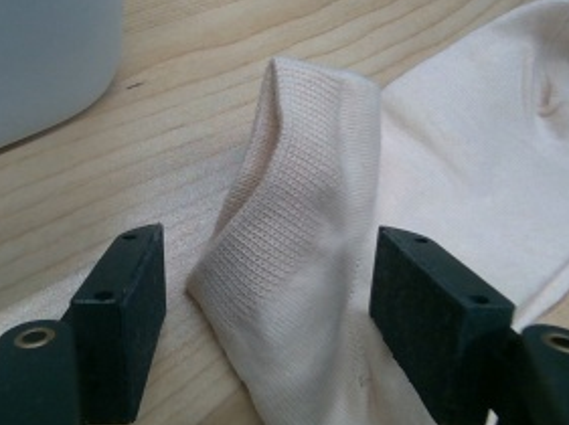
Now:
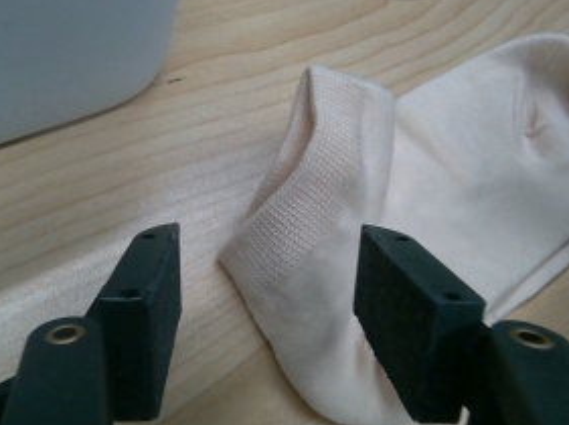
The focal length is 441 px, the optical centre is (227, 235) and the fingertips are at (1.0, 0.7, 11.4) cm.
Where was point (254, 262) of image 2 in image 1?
[221, 292]
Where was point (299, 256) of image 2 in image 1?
[271, 285]
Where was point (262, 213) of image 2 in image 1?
[225, 237]
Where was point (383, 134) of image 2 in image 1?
[366, 131]
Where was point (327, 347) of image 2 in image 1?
[308, 391]
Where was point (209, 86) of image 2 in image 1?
[174, 88]
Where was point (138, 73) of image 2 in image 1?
[86, 83]
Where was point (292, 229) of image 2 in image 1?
[260, 254]
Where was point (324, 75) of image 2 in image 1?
[291, 69]
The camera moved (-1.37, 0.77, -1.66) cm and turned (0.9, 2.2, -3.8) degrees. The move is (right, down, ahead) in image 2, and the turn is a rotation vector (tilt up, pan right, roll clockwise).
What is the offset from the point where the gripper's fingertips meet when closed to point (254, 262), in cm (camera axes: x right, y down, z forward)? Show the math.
In image 1: (221, 292)
Lens distortion: small
With the camera's turn undone = (221, 292) rotated by (-0.9, -2.2, 3.8) degrees = (200, 298)
Disparity in x = 200 − 254 = -54 px
Pixels from centre = 200 − 227 = -27 px
Depth = (focal length × move right − pixels from centre × move ahead) ÷ disparity = (441 × (-1.37) − (-27) × (-1.66)) ÷ (-54) = (-604.17 − 44.82) ÷ (-54) = -648.99 ÷ (-54) = 12.0 cm
Right of the camera = (x − centre x) × depth ÷ focal length = (254 − 227) × 12.0 ÷ 441 = 0.7 cm
Down from the camera = (y − centre y) × depth ÷ focal length = (262 − 235) × 12.0 ÷ 441 = 0.7 cm
From the fingertips = (right, down, depth) − fingertips = (0.7, 0.7, 12.0) − (1.0, 0.7, 11.4) = (-0.3, 0.0, 0.6) cm
Between the fingers? maybe
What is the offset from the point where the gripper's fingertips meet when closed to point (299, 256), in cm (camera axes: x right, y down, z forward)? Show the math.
In image 1: (271, 285)
Lens distortion: small
With the camera's turn undone = (271, 285) rotated by (-0.9, -2.2, 3.8) degrees = (250, 294)
Disparity in x = 250 − 299 = -49 px
Pixels from centre = 250 − 227 = 23 px
Depth = (focal length × move right − pixels from centre × move ahead) ÷ disparity = (441 × (-1.37) − 23 × (-1.66)) ÷ (-49) = (-604.17 − (-38.18)) ÷ (-49) = -565.99 ÷ (-49) = 11.6 cm
Right of the camera = (x − centre x) × depth ÷ focal length = (299 − 227) × 11.6 ÷ 441 = 1.9 cm
Down from the camera = (y − centre y) × depth ÷ focal length = (256 − 235) × 11.6 ÷ 441 = 0.6 cm
From the fingertips = (right, down, depth) − fingertips = (1.9, 0.6, 11.6) − (1.0, 0.7, 11.4) = (0.9, -0.1, 0.2) cm
Between the fingers? yes
